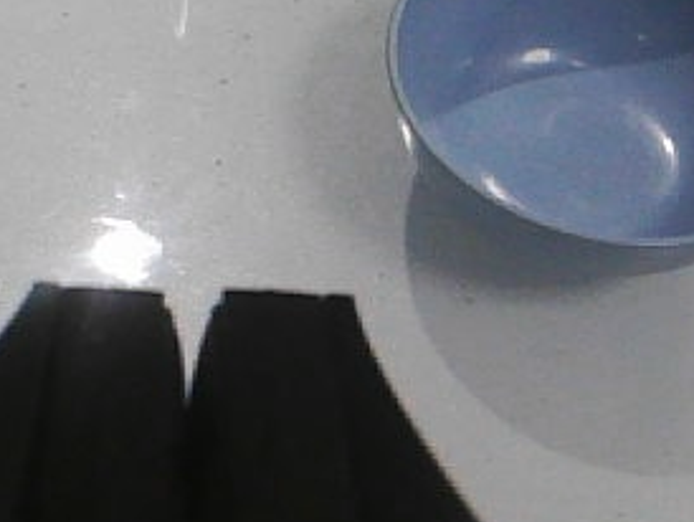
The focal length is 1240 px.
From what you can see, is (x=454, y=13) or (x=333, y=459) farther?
(x=454, y=13)

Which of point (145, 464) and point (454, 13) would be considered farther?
point (454, 13)

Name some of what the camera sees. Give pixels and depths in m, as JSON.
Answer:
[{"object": "blue bowl", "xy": [611, 82], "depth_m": 0.455}]

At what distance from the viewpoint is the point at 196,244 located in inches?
16.37

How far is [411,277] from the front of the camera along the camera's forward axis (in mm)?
418

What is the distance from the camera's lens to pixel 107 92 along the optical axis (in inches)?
17.52

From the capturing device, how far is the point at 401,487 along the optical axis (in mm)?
90

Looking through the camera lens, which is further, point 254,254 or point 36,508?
point 254,254

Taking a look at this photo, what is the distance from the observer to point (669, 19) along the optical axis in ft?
1.46

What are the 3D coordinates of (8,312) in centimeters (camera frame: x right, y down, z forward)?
(-10.9, 1.7, 39.8)

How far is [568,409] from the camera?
39.9 centimetres

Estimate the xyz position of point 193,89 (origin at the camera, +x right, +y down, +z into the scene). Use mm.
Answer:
(-56, -62, 449)

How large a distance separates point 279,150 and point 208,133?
0.086 ft

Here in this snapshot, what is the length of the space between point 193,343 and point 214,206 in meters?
0.05

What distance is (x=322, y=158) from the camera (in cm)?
43.8

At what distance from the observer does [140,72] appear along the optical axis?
45.2 centimetres

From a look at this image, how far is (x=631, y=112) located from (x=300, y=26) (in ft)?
0.41

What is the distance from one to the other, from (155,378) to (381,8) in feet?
1.29
